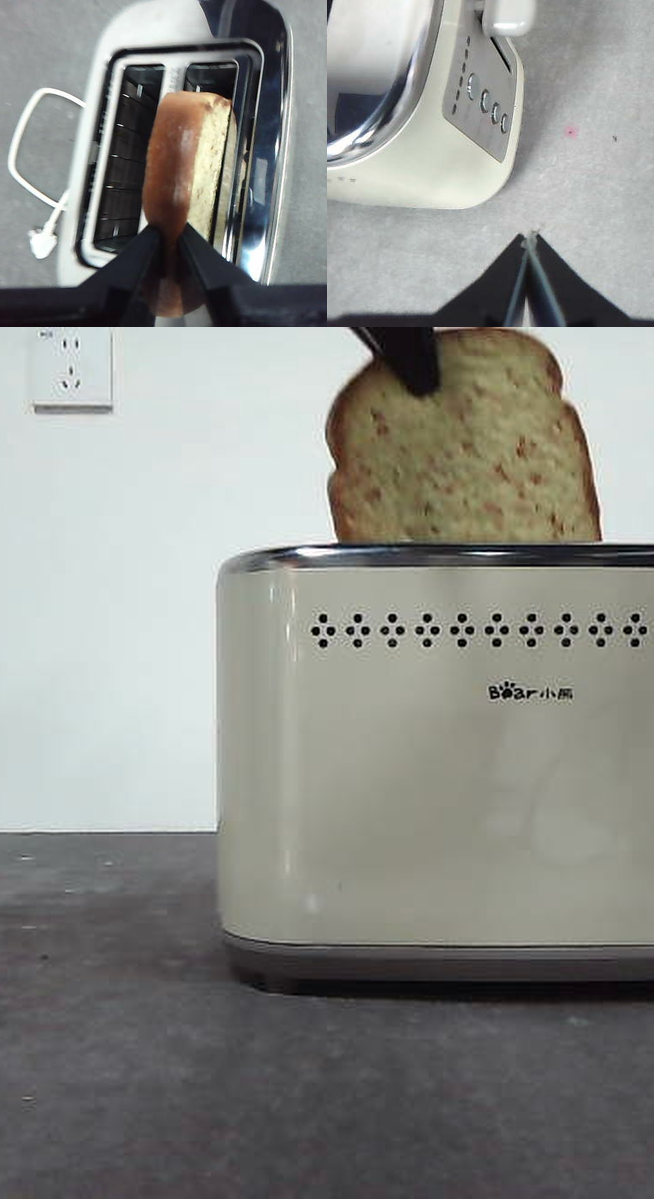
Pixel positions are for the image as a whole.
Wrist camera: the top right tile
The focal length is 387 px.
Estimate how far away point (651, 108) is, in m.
0.32
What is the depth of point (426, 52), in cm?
16.8
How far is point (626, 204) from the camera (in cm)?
30.9
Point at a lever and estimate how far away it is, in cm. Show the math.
Pixel: (509, 10)
Opposite edges: (483, 10), (535, 10)
Apparent size = 535 − 483 = 52 px
Actual size ≈ 2.9 cm
Depth = focal length × actual size / apparent size = 387 × 2.9 / 52 = 21.6 cm
